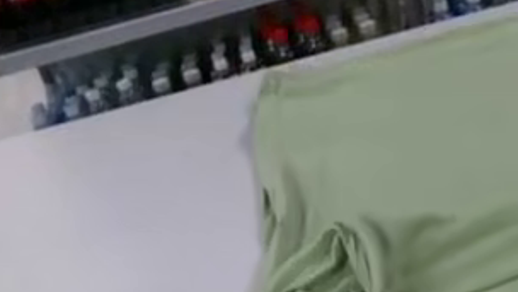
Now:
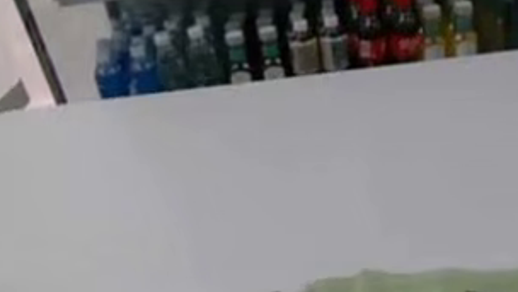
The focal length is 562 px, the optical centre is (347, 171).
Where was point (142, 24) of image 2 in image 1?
[75, 86]
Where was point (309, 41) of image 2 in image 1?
[230, 77]
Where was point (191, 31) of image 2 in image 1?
[120, 84]
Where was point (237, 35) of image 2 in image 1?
[163, 81]
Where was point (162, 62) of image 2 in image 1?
hidden
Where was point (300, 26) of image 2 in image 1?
[221, 64]
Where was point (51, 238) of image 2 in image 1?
out of view
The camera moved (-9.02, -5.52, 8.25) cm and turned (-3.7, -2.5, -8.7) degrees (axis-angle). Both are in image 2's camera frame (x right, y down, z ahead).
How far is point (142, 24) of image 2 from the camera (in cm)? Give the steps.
In image 1: (75, 86)
Lens distortion: small
Without the rotation = (75, 86) rotated by (3.7, 2.5, 8.7) degrees = (119, 12)
Parallax in x = 119 - 142 = -23 px
Pixels from centre = 119 - 347 = -228 px
Depth = (focal length · move right - pixels from centre · move ahead) / parallax = (562 · (-9.02) - (-228) · 8.25) / (-23) = (-5069.24 - (-1881)) / (-23) = -3188.24 / (-23) = 138.6 cm
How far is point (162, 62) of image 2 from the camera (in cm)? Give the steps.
In image 1: hidden, so can't triangulate
Depth by eye ≈ 123.4 cm
